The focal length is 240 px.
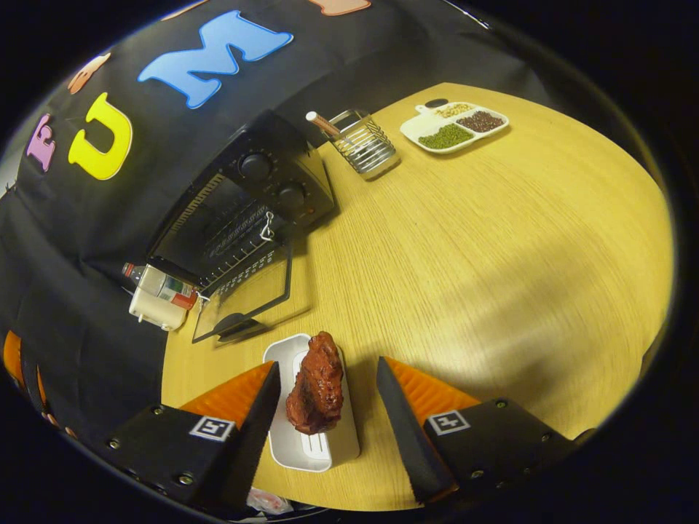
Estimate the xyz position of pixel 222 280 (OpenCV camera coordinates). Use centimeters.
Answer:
(-22.6, 3.7, 37.3)

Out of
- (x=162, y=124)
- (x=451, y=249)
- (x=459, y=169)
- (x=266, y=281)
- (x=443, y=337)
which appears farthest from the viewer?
(x=162, y=124)

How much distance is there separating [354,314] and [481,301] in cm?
12.3

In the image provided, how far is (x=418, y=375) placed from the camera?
0.371 feet

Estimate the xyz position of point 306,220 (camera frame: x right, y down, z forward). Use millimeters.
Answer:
(-61, -67, 327)

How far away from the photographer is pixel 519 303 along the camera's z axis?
0.460 ft

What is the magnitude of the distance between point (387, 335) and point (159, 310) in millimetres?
608

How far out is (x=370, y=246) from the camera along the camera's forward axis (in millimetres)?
266

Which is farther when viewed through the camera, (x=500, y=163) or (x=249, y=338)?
(x=249, y=338)

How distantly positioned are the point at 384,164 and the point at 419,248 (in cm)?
16.2

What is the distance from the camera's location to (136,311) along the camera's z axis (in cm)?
41.0

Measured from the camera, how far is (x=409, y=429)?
7.0 centimetres

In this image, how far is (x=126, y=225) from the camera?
0.527 m

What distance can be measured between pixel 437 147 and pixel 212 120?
1.747 feet

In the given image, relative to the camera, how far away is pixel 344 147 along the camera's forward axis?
0.973ft

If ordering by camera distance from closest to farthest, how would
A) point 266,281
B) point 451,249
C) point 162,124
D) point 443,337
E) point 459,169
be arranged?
point 443,337
point 451,249
point 459,169
point 266,281
point 162,124

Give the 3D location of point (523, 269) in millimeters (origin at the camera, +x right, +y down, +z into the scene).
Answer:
(140, 6, 150)

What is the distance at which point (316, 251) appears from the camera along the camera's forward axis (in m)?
0.321

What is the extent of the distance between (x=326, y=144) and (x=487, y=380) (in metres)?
0.597

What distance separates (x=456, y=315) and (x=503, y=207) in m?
0.125

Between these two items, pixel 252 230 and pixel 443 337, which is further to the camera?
pixel 252 230

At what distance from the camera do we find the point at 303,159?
0.303 meters

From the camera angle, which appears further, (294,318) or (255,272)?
(255,272)
